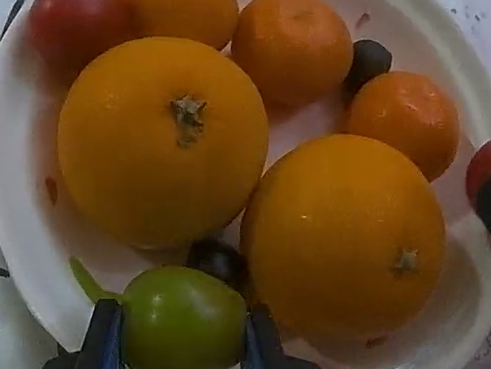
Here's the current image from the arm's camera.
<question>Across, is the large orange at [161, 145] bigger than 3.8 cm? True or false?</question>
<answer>true</answer>
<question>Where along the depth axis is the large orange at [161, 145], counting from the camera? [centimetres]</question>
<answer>12.1 cm</answer>
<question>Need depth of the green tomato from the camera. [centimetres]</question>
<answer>10.8 cm</answer>
